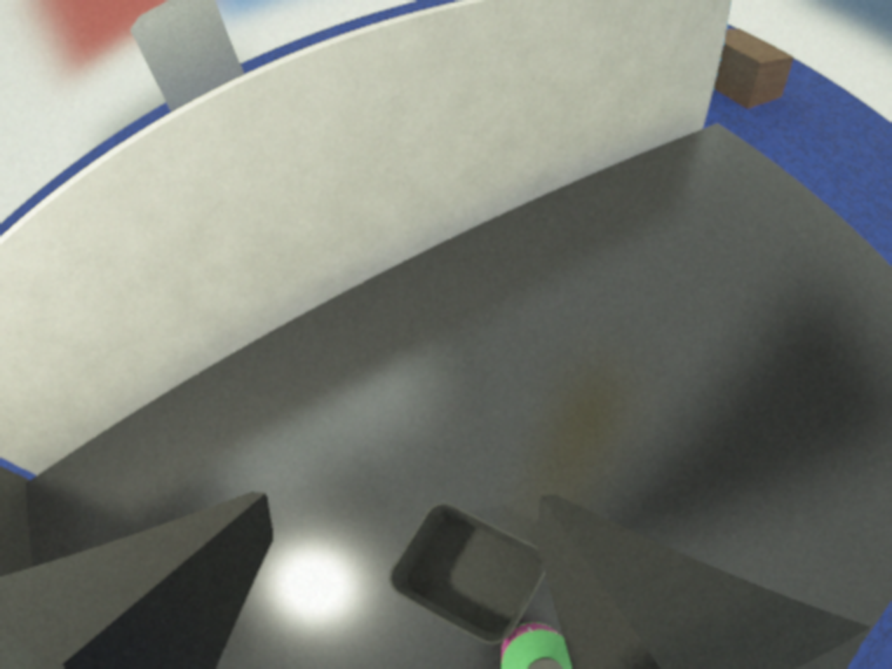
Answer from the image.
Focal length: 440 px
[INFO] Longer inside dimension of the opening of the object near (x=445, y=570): 12.9 cm
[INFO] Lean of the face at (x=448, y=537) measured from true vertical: 90 degrees
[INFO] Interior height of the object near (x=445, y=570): 8.3 cm
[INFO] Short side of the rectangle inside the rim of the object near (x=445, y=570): 10.3 cm
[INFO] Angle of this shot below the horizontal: 57 degrees
